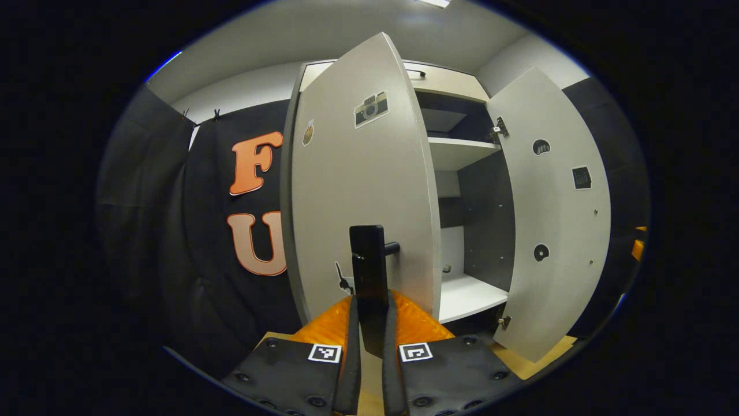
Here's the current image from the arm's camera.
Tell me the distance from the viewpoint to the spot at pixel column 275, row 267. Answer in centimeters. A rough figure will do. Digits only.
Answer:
21
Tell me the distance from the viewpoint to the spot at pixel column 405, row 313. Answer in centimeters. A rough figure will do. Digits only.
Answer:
9
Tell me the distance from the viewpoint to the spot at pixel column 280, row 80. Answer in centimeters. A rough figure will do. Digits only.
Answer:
23
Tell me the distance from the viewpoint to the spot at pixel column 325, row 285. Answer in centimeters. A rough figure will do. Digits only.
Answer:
15
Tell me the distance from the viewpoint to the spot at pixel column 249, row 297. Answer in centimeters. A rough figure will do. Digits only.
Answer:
20
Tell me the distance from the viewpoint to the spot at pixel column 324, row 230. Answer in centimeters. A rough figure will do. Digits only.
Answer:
15
